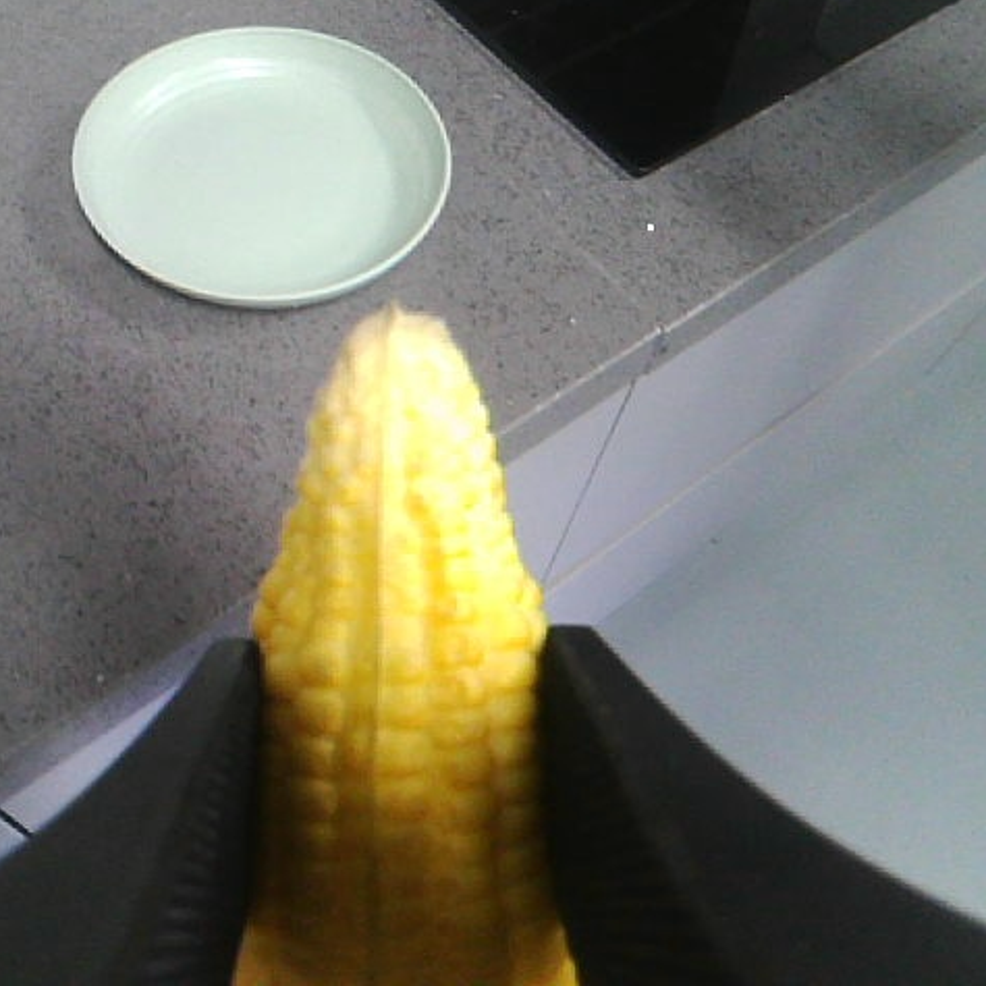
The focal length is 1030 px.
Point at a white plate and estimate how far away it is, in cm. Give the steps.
Pixel: (264, 167)
Endpoints: (73, 167), (449, 167)
Size in pixels = 449 - 73 = 376 px
True size ~ 19.5 cm
Distance = focal length * true size / size in pixels = 1030 * 19.5 / 376 = 53.4 cm
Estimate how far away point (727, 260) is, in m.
0.560
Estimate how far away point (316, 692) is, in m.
0.105
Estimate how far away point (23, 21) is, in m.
0.624
